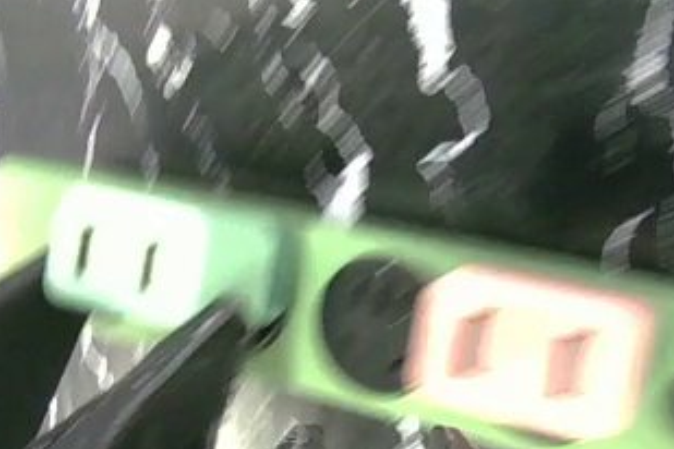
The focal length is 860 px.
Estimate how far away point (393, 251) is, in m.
0.214
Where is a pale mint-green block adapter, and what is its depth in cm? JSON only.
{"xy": [149, 260], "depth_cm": 18.3}
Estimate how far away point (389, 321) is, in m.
0.217
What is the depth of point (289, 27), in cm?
25.7
